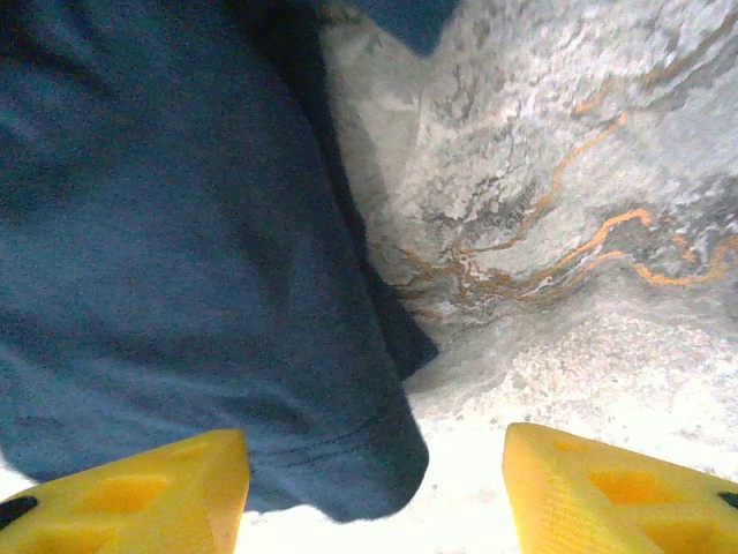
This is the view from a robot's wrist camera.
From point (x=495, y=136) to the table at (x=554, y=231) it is 2.6 centimeters.
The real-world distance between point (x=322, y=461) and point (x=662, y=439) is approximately 8.5 centimeters.
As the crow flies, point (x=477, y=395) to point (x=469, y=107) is 7.3 centimeters.
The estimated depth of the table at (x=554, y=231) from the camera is 10.7 centimeters.
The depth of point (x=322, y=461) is 10.8 centimeters.
